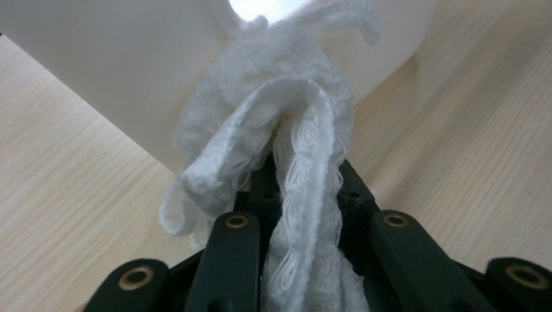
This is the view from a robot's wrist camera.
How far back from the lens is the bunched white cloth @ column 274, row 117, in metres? 0.083 m.
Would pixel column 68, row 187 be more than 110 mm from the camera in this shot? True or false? True.
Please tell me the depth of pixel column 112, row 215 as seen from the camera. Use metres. 0.164 m.
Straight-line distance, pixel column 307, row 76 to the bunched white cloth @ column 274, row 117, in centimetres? 1.5 cm.
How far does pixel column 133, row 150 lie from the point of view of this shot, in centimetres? 18.7 cm.
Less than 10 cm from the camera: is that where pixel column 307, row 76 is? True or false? True.
